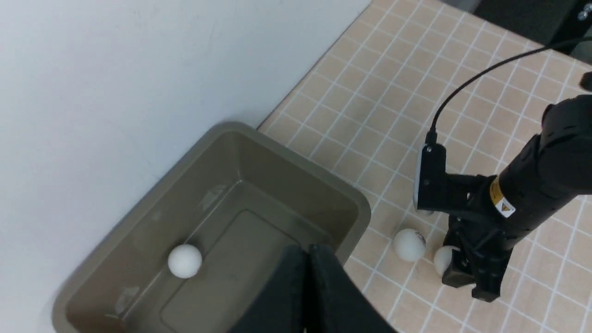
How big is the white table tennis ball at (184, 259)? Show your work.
Actual span ≈ 4.1 cm
Endpoints: (177, 277), (191, 245)
Span in pixels = √((191 - 177)² + (277 - 245)²) = 35 px
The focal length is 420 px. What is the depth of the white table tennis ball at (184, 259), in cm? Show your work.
Distance = focal length · actual span / span in pixels = 420 · 4.1 / 35 = 49.2 cm
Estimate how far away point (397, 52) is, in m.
0.753
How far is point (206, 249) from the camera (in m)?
0.562
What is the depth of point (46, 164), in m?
0.343
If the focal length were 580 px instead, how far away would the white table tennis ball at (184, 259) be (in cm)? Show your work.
Distance = focal length · actual span / span in pixels = 580 · 4.1 / 35 = 67.9 cm
